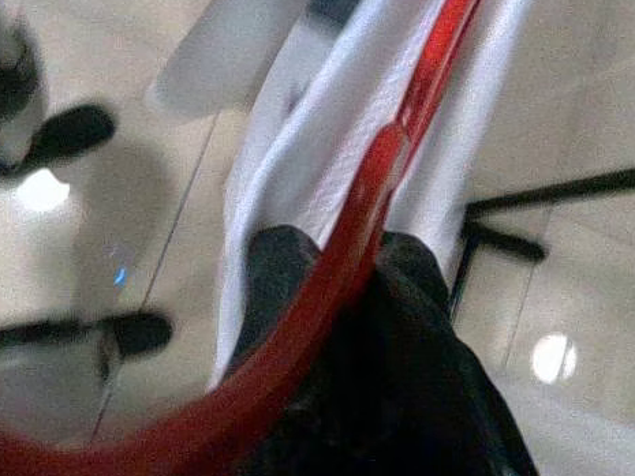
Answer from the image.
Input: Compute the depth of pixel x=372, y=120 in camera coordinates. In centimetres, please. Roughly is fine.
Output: 10 centimetres
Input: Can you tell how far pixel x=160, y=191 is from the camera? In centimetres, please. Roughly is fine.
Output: 75 centimetres
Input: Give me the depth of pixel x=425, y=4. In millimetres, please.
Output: 105 millimetres
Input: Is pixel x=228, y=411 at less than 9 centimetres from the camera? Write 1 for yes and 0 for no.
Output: 1
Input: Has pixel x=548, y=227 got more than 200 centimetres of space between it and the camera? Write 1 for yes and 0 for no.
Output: 0
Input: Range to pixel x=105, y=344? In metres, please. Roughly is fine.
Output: 0.49 metres
